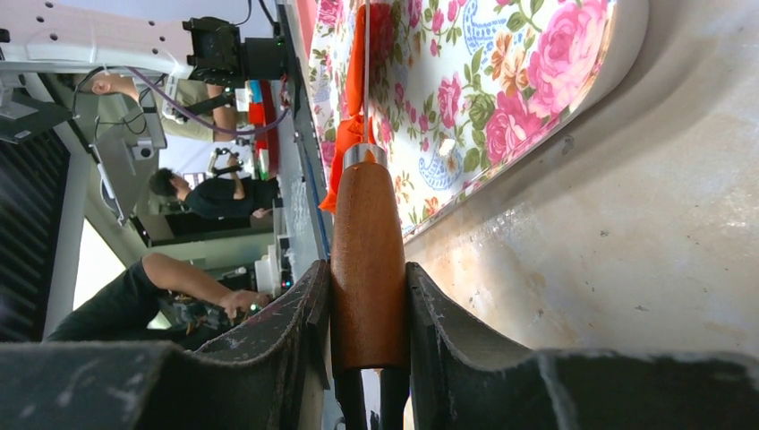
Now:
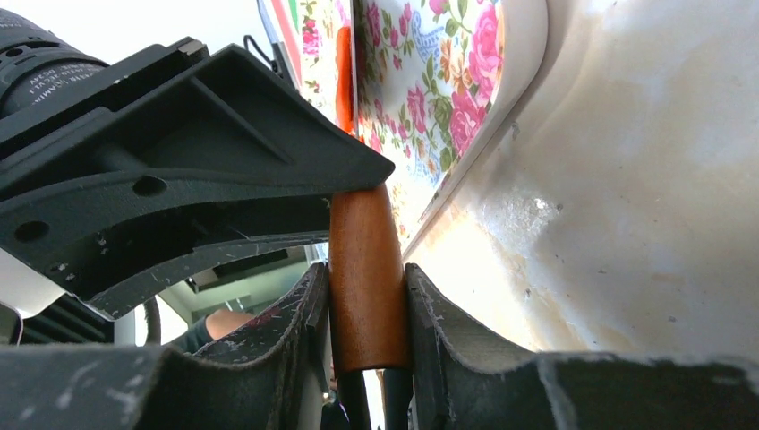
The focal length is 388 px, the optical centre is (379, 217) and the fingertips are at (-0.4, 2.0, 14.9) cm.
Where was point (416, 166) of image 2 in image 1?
[432, 161]
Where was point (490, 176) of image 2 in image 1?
[522, 186]
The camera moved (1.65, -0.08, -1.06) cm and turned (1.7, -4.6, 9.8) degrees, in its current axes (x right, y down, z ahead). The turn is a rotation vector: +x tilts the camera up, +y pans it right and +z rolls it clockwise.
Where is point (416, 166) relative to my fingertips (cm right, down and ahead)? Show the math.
Same point in image 1: (432, 161)
Lens distortion: small
Without the rotation = (432, 161) rotated by (-1.7, 4.6, -9.8) degrees = (454, 161)
Disparity in x = 454 - 416 = 38 px
Pixels from centre = 454 - 379 = 75 px
Depth = (focal length · move right - pixels from centre · move ahead) / disparity = (388 · 1.65 - 75 · (-1.06)) / 38 = (640.2 - (-79.5)) / 38 = 719.7 / 38 = 18.9 cm
Right of the camera = (x - centre x) · depth / focal length = (416 - 379) · 18.9 / 388 = 1.8 cm
Down from the camera = (y - centre y) · depth / focal length = (166 - 217) · 18.9 / 388 = -2.5 cm
From the fingertips = (right, down, depth) - fingertips = (1.8, -2.5, 18.9) - (-0.4, 2.0, 14.9) = (2.2, -4.5, 4.0) cm
If I closed now, would that point be between the fingertips? no
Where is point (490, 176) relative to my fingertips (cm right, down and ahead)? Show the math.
Same point in image 1: (522, 186)
Lens distortion: small
Without the rotation = (522, 186) rotated by (-1.7, 4.6, -9.8) degrees = (551, 169)
Disparity in x = 551 - 490 = 61 px
Pixels from centre = 551 - 379 = 172 px
Depth = (focal length · move right - pixels from centre · move ahead) / disparity = (388 · 1.65 - 172 · (-1.06)) / 61 = (640.2 - (-182.32)) / 61 = 822.52 / 61 = 13.5 cm
Right of the camera = (x - centre x) · depth / focal length = (490 - 379) · 13.5 / 388 = 3.9 cm
Down from the camera = (y - centre y) · depth / focal length = (176 - 217) · 13.5 / 388 = -1.4 cm
From the fingertips = (right, down, depth) - fingertips = (3.9, -1.4, 13.5) - (-0.4, 2.0, 14.9) = (4.3, -3.4, -1.4) cm
If I closed now, would that point be between the fingertips? no
